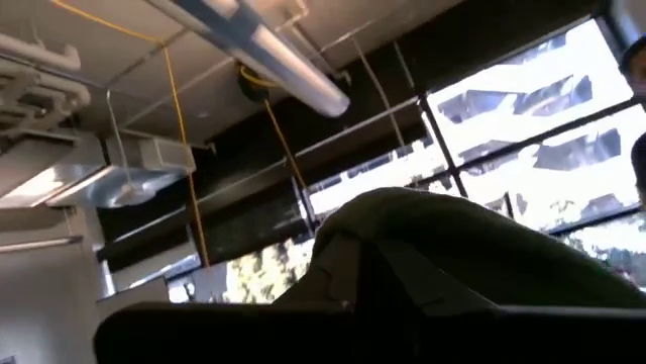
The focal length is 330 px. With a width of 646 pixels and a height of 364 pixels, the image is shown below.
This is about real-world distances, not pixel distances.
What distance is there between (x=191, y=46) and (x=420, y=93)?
73.69 inches

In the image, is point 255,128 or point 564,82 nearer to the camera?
point 564,82

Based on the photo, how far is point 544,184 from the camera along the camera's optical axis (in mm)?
2724

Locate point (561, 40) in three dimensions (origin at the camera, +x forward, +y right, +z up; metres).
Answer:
(2.621, 1.914, 1.171)

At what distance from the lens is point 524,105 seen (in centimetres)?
271.9

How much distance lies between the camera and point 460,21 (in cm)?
270.4

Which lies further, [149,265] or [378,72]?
[149,265]

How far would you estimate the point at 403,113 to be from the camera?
307.7cm

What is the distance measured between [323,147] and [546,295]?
321.9 cm

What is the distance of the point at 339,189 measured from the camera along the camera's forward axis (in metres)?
3.332

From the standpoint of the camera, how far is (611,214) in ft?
8.430

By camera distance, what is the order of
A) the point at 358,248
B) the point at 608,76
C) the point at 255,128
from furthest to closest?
the point at 255,128, the point at 608,76, the point at 358,248

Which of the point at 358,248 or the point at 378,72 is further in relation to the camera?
the point at 378,72

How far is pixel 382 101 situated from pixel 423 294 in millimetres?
3087

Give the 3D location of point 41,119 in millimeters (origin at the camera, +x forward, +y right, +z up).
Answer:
(1840, -1617, 374)

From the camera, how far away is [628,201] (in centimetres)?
254.1

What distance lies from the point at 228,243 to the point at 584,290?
3.828 metres

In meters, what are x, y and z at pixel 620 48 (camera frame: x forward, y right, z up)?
(2.503, 2.276, 1.061)

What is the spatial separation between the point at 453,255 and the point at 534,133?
3.145m

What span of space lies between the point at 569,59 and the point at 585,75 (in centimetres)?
17.9

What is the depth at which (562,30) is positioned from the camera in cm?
256.3

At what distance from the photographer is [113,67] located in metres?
1.941

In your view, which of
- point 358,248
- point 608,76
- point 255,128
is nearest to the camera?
point 358,248
